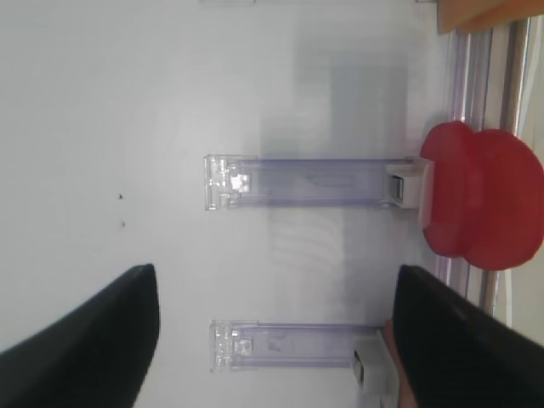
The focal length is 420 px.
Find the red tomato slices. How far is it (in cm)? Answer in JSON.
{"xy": [480, 195], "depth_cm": 21.2}
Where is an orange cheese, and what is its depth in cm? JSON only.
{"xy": [485, 16], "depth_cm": 23.7}
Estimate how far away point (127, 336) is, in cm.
9.8
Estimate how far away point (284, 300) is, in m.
0.314
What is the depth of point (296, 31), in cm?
27.9
